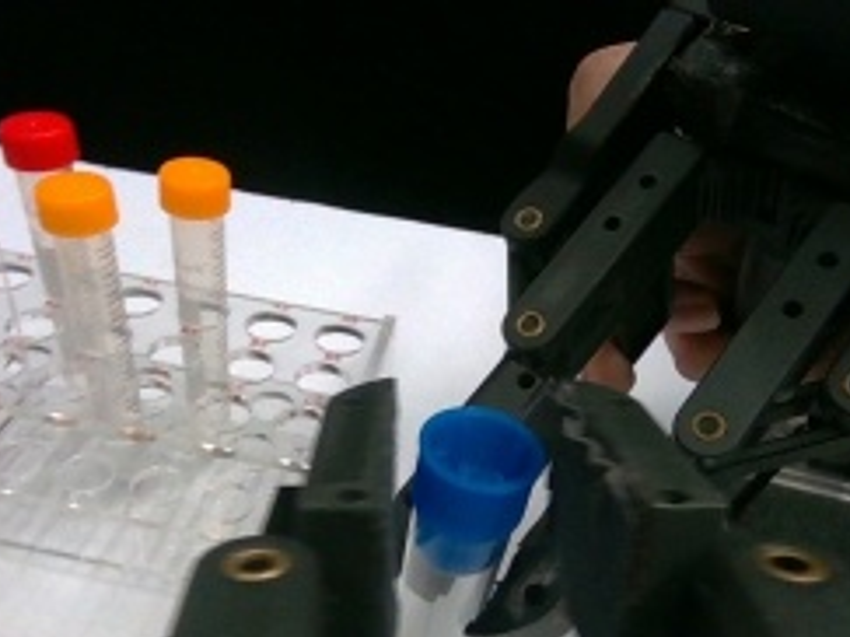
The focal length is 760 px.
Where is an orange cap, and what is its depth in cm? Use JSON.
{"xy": [190, 176], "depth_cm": 22.3}
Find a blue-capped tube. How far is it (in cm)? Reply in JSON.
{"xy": [480, 463], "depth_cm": 10.2}
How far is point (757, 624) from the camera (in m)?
0.062
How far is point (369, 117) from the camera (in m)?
0.931
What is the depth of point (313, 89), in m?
0.937
